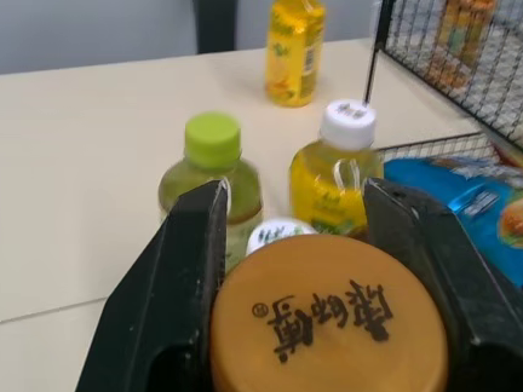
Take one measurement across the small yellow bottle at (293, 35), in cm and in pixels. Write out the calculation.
Real size ≈ 6.2 cm
Endpoints: (268, 34), (322, 38)
Apparent size = √((322 − 268)² + (38 − 34)²) = 54 px
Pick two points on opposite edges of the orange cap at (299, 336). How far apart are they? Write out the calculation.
Real size ≈ 3.1 cm
Endpoints: (211, 336), (444, 336)
Apparent size = 444 − 211 = 233 px
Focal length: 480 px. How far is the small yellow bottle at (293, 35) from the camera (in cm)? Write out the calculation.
Distance = focal length × real size ÷ apparent size = 480 × 6.2 ÷ 54 = 55.1 cm
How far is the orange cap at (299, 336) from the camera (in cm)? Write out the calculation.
Distance = focal length × real size ÷ apparent size = 480 × 3.1 ÷ 233 = 6.4 cm
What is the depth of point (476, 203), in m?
0.315
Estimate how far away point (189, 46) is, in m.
0.847
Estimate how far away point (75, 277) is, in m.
0.353
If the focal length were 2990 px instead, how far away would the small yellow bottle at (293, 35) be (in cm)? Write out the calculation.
Distance = focal length × real size ÷ apparent size = 2990 × 6.2 ÷ 54 = 343.3 cm
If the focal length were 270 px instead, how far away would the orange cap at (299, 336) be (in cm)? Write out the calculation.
Distance = focal length × real size ÷ apparent size = 270 × 3.1 ÷ 233 = 3.6 cm
